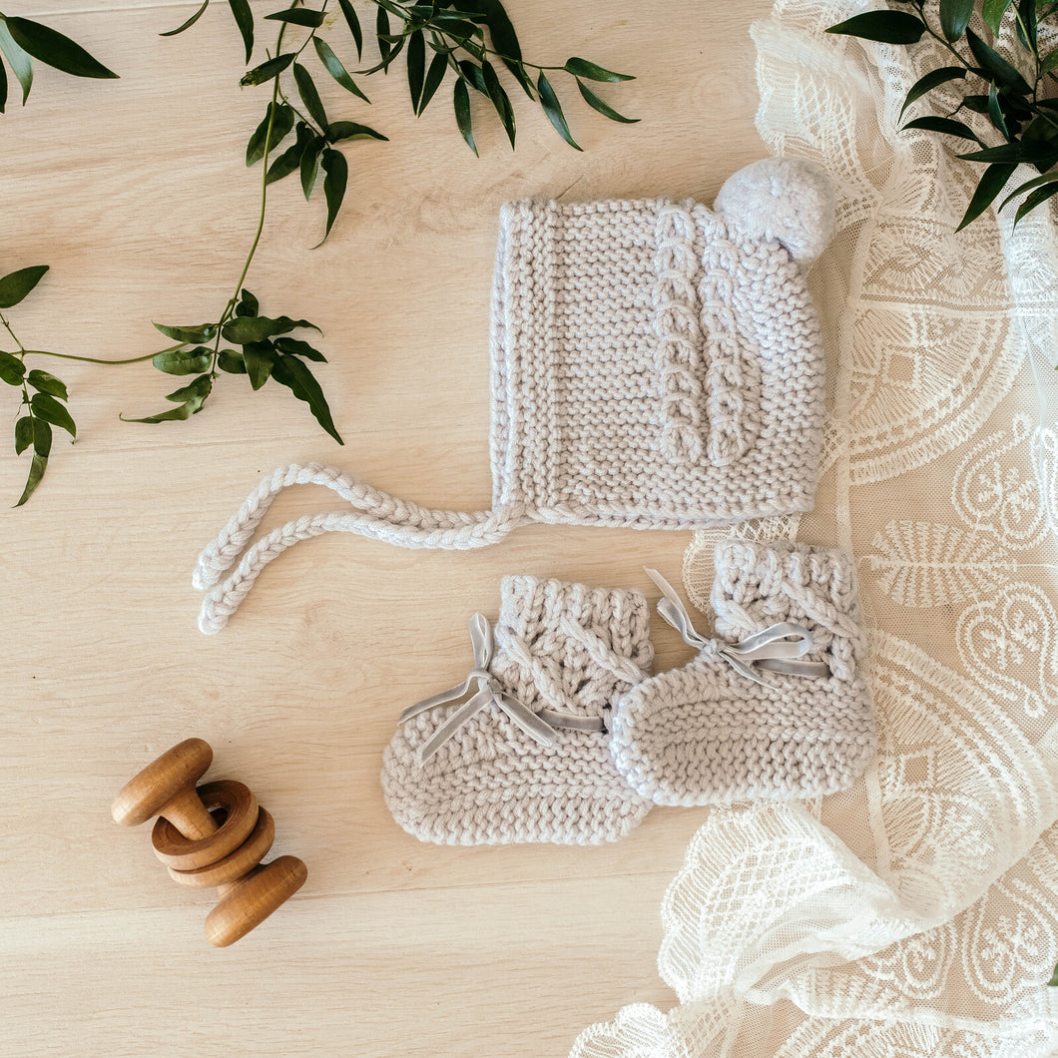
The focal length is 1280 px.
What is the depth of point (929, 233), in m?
0.533
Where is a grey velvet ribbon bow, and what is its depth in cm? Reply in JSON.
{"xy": [488, 699], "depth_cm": 52.6}
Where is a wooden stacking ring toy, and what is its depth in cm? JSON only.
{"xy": [211, 838], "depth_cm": 49.6}
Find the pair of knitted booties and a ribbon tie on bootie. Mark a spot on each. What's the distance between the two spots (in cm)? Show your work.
Pair of knitted booties: pixel (628, 722), depth ≈ 51.5 cm
Ribbon tie on bootie: pixel (750, 649), depth ≈ 52.4 cm
Difference in the image plane ≈ 5.8 cm
Depth difference = 52.4 − 51.5 = 0.9 cm
Distance = √(difference in the image plane² + depth difference²) = √(5.8² + 0.9²) = 5.9 cm
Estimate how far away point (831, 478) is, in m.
0.542
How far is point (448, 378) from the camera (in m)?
0.548
